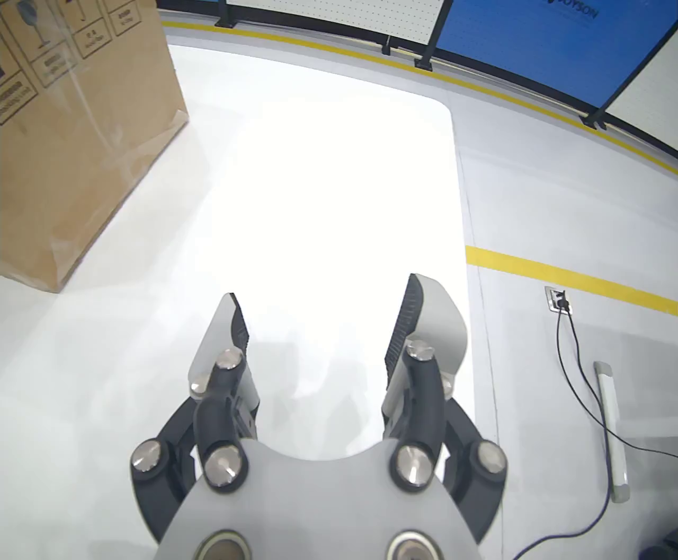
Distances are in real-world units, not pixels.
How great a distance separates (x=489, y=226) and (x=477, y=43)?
1.53m

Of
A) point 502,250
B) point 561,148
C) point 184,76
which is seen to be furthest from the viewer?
point 561,148

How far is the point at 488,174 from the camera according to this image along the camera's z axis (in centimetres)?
138.0

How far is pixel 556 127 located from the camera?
1.77m

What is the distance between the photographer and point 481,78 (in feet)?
6.12

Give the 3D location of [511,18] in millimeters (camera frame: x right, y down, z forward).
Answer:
(1194, -1742, 1495)

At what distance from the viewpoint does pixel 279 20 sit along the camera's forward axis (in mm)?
1751

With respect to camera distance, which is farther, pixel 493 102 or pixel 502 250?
pixel 493 102

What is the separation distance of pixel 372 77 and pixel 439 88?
49.3cm

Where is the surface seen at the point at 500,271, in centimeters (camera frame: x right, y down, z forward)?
(71.4, -2.7, 106.8)

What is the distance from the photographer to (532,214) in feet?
4.23

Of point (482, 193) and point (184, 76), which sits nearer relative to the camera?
point (184, 76)

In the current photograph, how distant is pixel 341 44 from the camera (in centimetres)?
180.2

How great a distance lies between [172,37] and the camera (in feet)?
5.11

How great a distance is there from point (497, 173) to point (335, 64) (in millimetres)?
1292

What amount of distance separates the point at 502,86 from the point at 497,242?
1637mm

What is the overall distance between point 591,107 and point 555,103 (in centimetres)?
30.8

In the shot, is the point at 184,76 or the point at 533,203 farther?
the point at 533,203

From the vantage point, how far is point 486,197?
4.238 ft

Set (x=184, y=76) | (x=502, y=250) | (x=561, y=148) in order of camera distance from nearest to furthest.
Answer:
1. (x=184, y=76)
2. (x=502, y=250)
3. (x=561, y=148)

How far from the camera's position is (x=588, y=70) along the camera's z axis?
5.375 feet

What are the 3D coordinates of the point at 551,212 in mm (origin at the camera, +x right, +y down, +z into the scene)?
(1181, -359, 1320)

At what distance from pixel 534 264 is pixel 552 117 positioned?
62.47 inches
